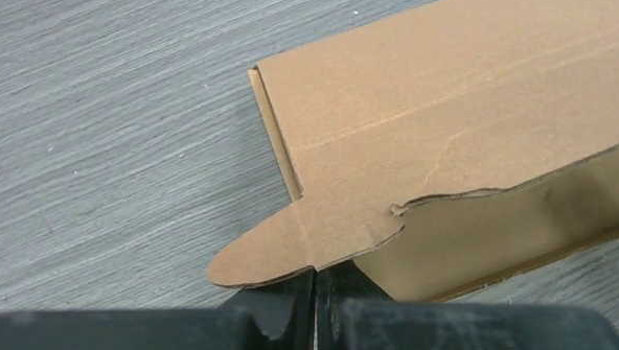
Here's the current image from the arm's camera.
Say which is nearer to the lens: the spot at (41,140) or the spot at (468,122).
the spot at (468,122)
How far off is the spot at (489,223) from the spot at (115,231)? Round it.
19 cm
distance from camera to the spot at (560,103)? Round it.
12 cm
Which is the more distant of the spot at (115,231) and the spot at (416,112)?
the spot at (115,231)
How far into the scene is the spot at (489,223), counting from the camera? Round it.
22 cm
